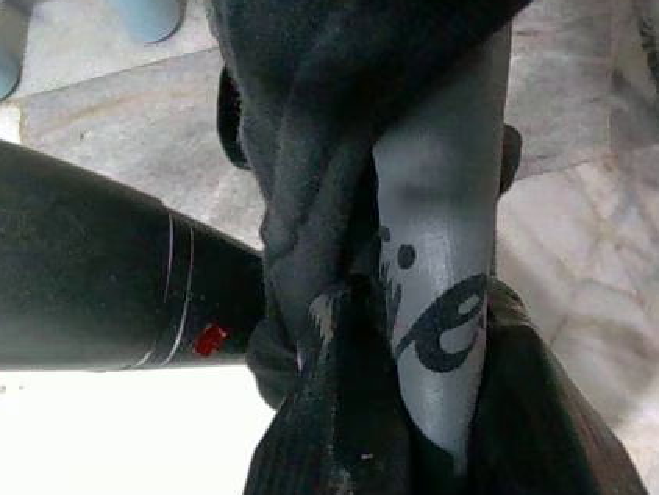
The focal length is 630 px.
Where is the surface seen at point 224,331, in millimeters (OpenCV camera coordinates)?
(-49, 39, 296)

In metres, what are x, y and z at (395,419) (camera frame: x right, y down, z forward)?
(0.007, 0.017, 0.061)

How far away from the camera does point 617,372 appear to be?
0.745 metres

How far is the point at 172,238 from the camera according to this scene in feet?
0.912

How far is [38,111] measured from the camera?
39.04 inches

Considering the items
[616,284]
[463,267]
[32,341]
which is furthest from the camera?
[616,284]

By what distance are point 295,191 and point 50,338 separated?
0.189 meters

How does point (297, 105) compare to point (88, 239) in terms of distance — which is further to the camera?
point (88, 239)

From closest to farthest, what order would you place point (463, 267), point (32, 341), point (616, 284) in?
point (463, 267) < point (32, 341) < point (616, 284)

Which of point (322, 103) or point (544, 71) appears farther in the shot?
point (544, 71)

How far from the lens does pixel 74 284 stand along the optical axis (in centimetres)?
23.9

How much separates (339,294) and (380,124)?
24 millimetres

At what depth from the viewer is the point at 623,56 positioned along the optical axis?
2.748 feet

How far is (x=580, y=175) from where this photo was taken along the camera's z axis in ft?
2.645

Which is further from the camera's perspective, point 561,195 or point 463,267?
point 561,195

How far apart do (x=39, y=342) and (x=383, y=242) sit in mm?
208

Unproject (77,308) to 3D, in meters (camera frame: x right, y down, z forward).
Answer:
(-0.094, 0.023, 0.242)

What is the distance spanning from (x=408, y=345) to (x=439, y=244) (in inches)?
0.44

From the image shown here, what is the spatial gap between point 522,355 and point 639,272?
2.608 feet

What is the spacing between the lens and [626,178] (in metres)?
0.799

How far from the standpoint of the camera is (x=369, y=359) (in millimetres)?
69

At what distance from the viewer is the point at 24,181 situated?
0.760 feet
